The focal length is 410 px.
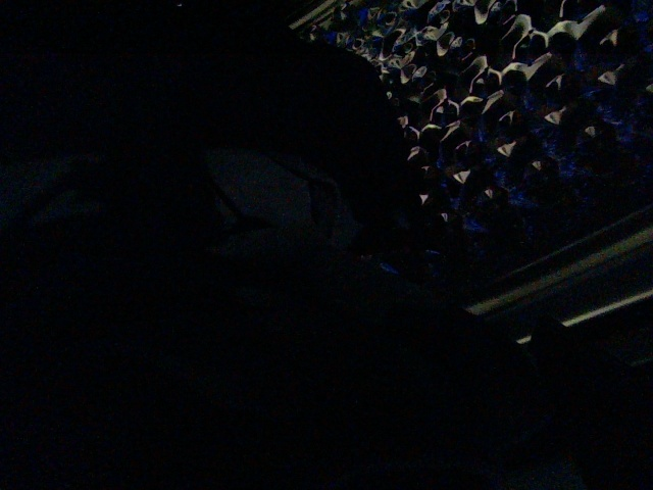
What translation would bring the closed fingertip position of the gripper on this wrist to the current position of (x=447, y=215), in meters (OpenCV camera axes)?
(0.068, -0.041, 0.162)

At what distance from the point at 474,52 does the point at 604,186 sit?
122mm

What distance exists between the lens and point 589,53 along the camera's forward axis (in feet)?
0.737

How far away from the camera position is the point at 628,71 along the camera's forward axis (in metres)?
0.213

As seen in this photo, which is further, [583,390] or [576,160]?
[576,160]

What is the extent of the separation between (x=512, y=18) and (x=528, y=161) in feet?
0.306

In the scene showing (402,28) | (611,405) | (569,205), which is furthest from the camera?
(402,28)

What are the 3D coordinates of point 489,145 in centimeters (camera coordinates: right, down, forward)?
(10.3, -6.6, 25.5)

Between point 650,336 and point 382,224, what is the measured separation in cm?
16.0

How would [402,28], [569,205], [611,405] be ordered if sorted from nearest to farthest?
1. [611,405]
2. [569,205]
3. [402,28]

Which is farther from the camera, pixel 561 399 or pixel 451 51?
pixel 451 51

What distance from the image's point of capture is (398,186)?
10.86 inches

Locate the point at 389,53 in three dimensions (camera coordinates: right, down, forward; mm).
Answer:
(49, -151, 310)

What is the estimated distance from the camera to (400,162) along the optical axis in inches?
11.14

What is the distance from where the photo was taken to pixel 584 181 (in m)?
0.219

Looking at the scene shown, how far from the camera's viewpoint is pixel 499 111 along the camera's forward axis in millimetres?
254

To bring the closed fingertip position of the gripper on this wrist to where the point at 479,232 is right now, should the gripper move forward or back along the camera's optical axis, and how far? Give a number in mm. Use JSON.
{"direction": "forward", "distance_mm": 147}

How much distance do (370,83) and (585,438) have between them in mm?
265

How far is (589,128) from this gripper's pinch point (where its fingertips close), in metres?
0.199

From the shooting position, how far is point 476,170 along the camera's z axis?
10.15 inches

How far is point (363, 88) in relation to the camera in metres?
0.288

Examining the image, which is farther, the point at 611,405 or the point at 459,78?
the point at 459,78

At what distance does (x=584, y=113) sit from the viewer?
0.734 feet

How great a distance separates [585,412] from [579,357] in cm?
1.1

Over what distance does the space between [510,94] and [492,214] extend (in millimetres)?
76

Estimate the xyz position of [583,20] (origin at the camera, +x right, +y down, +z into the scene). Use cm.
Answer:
(14.5, -12.9, 22.7)
